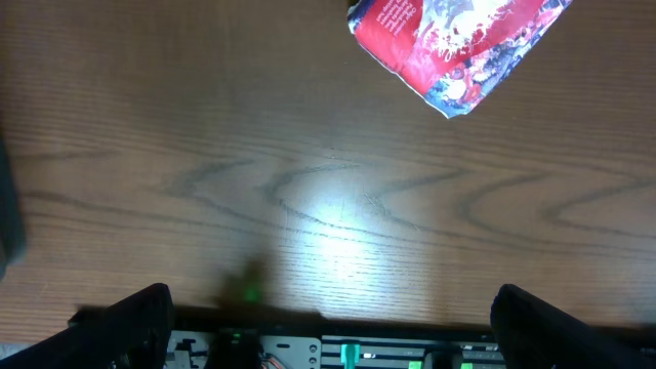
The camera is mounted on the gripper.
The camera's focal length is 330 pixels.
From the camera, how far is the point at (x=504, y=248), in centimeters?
37.3 cm, roughly.
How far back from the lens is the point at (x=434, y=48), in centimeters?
25.0 cm.
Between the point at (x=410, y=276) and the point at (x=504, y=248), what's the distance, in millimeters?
Estimated: 110 mm.
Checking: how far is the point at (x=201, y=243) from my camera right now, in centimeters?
About 37.7 cm.
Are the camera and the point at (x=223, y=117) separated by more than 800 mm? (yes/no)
No.
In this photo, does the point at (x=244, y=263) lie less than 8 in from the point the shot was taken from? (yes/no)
No.
